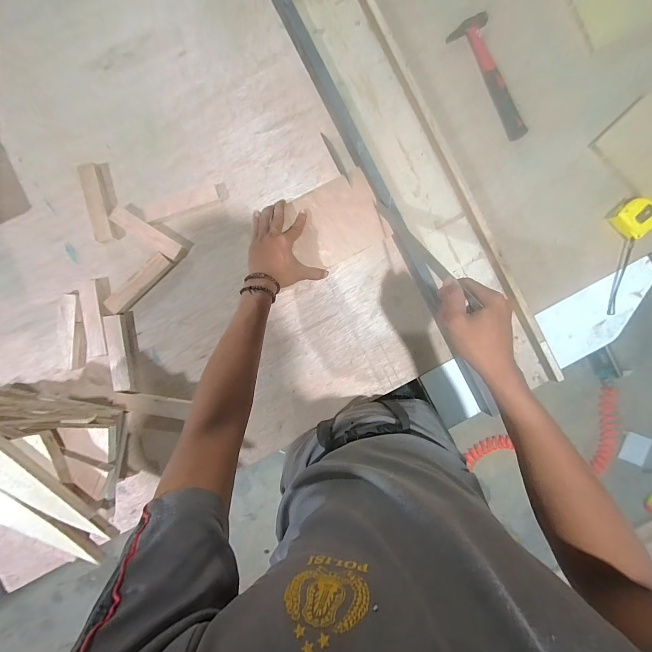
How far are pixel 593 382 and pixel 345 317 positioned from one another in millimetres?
1687

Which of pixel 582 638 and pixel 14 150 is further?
pixel 14 150

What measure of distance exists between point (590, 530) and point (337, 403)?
0.39 m

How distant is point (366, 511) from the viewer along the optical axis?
0.952 feet

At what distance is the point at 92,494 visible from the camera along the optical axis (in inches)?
17.75

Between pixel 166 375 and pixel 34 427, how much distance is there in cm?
19.8

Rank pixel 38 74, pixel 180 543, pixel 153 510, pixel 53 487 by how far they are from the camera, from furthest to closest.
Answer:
pixel 38 74, pixel 53 487, pixel 153 510, pixel 180 543

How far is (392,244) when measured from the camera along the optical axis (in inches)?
22.97

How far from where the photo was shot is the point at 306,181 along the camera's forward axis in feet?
1.93

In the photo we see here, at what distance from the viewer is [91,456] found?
1.579ft

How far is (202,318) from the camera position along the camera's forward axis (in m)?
0.59

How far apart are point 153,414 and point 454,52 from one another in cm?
92.9

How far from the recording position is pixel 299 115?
1.908ft

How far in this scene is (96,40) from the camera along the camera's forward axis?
56.6 centimetres

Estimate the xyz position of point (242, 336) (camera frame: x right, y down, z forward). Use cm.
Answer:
(-11.8, 1.4, 42.1)

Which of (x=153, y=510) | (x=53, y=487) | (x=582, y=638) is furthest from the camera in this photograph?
(x=53, y=487)

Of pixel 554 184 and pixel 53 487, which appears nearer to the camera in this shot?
pixel 53 487

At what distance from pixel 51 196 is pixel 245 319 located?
1.627ft

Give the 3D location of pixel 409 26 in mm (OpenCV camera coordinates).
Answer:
(164, -588, 587)

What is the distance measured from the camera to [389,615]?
187mm

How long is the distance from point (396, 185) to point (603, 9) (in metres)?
0.55

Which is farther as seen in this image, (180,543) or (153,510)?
(153,510)

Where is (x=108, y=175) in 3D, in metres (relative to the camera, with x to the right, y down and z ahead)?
(-0.413, -0.286, 0.572)
